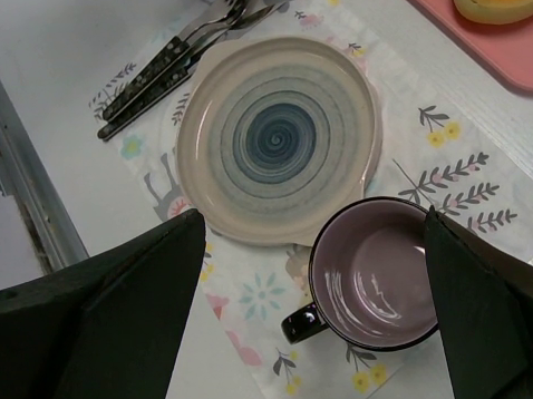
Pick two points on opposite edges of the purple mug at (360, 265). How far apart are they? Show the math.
Actual size: about 8.4 cm
Edges: (360, 201), (360, 348)
Size in pixels = 348 - 201 = 147 px
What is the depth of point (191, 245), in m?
0.13
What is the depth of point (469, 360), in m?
0.10
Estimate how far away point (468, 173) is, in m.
0.34
